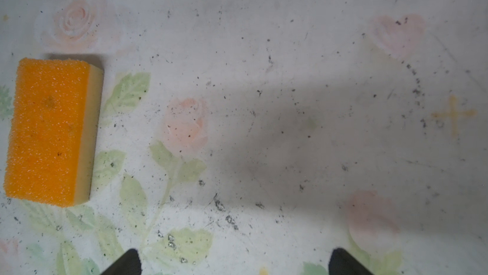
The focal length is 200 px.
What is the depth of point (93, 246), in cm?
18.3
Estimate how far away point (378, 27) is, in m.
0.150
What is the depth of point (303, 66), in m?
0.157
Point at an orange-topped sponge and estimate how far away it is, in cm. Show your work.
Location: (52, 137)
Edge pixels: (11, 126), (95, 136)
Apparent span = sqrt((95 - 11)^2 + (136 - 126)^2) = 85 px
Physical span ≈ 7.3 cm
Depth = focal length * physical span / apparent span = 200 * 7.3 / 85 = 17.2 cm
